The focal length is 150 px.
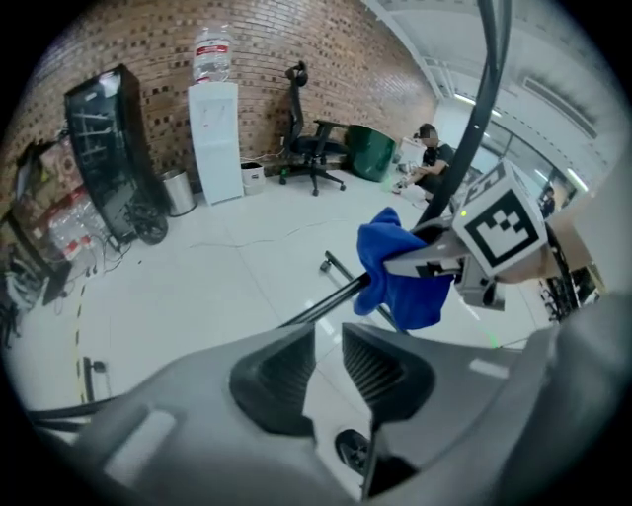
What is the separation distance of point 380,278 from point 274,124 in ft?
5.38

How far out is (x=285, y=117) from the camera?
3.689ft

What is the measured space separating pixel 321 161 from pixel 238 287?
1321mm

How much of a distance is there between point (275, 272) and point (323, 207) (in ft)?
2.30

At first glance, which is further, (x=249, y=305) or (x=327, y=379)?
(x=249, y=305)

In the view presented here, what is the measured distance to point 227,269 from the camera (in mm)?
616

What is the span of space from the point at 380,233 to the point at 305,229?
2.452ft

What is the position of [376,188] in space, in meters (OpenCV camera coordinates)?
(0.680, -0.826, 1.772)

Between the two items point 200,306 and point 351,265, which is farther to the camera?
point 351,265

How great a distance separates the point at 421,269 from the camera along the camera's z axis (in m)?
0.16

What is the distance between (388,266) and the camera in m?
0.20

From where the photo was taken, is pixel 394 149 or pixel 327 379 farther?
pixel 394 149

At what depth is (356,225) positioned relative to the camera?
3.440ft

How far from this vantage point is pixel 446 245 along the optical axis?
13.6cm

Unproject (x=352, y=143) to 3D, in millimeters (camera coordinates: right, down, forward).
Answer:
(368, -1417, 1675)

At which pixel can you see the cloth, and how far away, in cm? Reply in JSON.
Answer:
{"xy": [413, 300], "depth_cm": 19.7}

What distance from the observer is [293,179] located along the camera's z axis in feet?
4.81

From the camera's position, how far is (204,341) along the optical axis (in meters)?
0.39
